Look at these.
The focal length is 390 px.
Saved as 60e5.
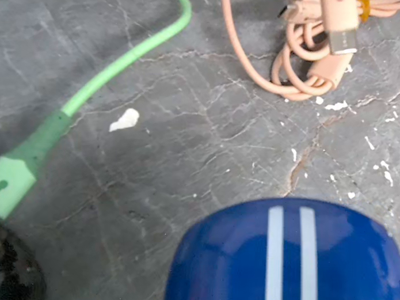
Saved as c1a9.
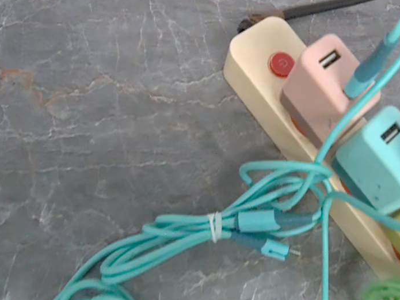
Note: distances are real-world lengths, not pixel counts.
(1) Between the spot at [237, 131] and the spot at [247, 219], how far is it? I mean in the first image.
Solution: 85 mm.
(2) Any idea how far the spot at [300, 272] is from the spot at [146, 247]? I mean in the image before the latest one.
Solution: 80 mm.
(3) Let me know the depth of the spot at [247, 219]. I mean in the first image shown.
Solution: 81 mm.
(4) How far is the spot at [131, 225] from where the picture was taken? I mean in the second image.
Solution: 230 mm.
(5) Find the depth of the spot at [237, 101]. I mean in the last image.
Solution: 256 mm.
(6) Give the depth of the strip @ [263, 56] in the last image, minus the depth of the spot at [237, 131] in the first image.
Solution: 71 mm.
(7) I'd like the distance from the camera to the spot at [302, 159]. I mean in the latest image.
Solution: 228 mm.
